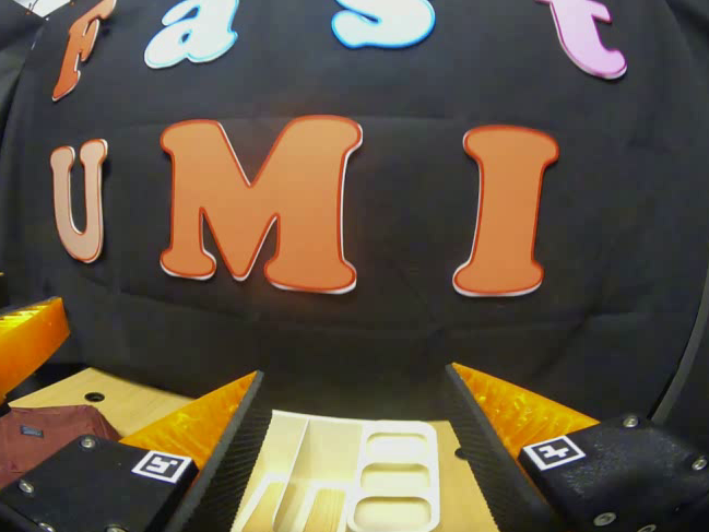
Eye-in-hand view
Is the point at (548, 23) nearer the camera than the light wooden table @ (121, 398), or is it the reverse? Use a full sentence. Looking at the point at (548, 23) and the light wooden table @ (121, 398), the camera sits closer to the point at (548, 23).
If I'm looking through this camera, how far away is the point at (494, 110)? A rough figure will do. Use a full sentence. The distance between the camera and the point at (494, 110) comes out to 17 inches.
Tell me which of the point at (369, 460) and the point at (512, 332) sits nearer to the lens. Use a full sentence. Out of the point at (369, 460) and the point at (512, 332), closest to the camera is the point at (369, 460).
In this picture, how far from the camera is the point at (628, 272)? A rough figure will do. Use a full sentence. The point at (628, 272) appears at a camera distance of 19 inches.
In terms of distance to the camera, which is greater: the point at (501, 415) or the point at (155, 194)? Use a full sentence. Comparing the point at (155, 194) and the point at (501, 415), the more distant object is the point at (155, 194).
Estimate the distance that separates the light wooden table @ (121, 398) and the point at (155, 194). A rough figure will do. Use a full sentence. The point at (155, 194) lies at a distance from the light wooden table @ (121, 398) of about 22 inches.
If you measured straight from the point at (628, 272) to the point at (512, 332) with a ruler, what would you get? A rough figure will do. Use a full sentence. Between the point at (628, 272) and the point at (512, 332), the distance is 10 inches.
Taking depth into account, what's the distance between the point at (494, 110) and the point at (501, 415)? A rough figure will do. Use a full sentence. A straight line from the point at (494, 110) to the point at (501, 415) would be 19 inches long.
